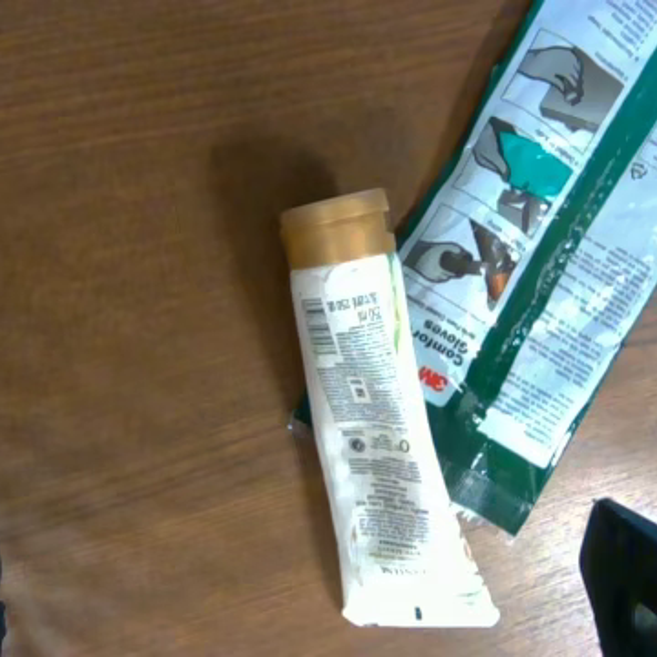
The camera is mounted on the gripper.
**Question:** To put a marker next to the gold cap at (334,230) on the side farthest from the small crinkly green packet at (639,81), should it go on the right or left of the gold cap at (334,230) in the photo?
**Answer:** left

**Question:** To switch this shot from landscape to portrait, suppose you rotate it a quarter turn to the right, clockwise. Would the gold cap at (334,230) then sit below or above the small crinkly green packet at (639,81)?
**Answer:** above

